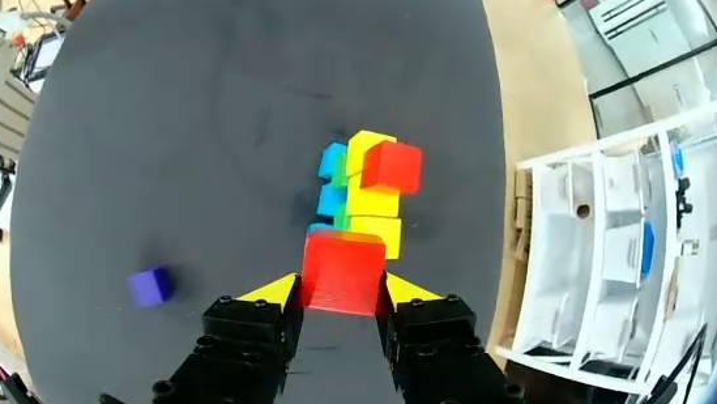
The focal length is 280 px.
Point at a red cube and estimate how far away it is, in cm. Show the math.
Location: (342, 260)
Edges: (303, 267), (380, 276)
Apparent size = √((380 − 303)² + (276 − 267)²) = 78 px
Real size ≈ 2.8 cm
Depth = focal length × real size ÷ apparent size = 280 × 2.8 ÷ 78 = 10.1 cm
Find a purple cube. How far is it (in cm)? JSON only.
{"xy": [150, 284], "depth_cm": 17.8}
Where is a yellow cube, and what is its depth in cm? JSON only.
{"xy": [362, 140], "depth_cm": 20.5}
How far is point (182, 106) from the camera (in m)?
0.238
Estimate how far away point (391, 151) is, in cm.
17.4
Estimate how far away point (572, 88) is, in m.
1.907
